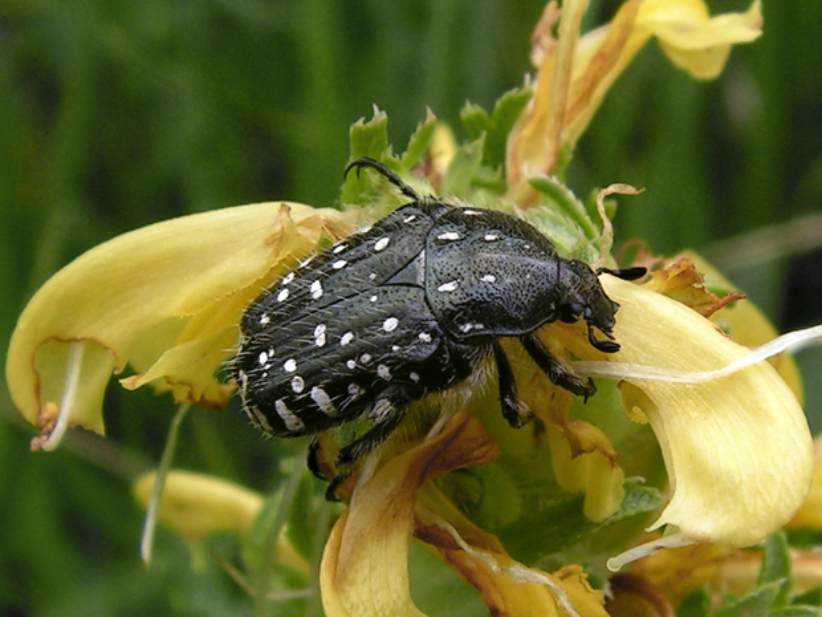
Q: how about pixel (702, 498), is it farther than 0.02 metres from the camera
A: Yes.
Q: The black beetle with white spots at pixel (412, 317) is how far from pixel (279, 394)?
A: Just about 0.004 metres.
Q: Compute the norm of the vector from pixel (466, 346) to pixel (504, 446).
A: Best guess: 0.004 metres.
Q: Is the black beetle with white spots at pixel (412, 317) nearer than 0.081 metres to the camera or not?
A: Yes.
